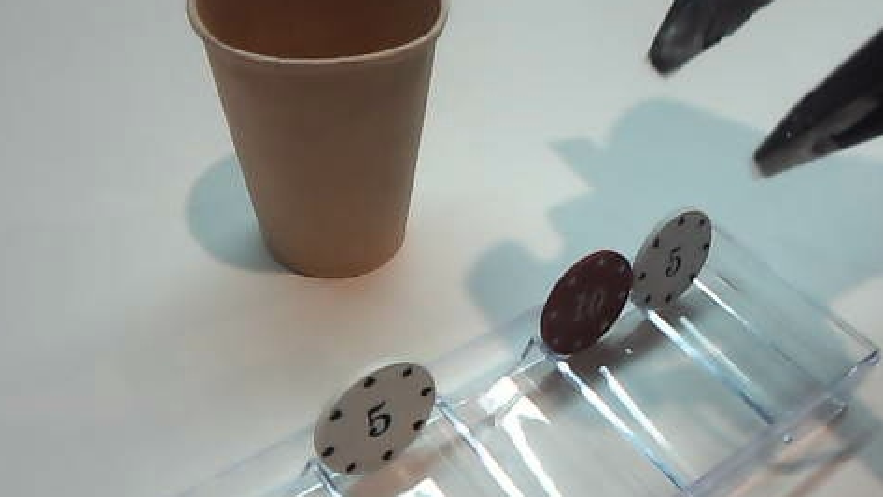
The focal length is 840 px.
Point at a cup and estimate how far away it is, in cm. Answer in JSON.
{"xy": [320, 32], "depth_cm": 28.7}
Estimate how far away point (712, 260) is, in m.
0.326
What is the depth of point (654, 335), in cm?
29.3
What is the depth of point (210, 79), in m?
0.372
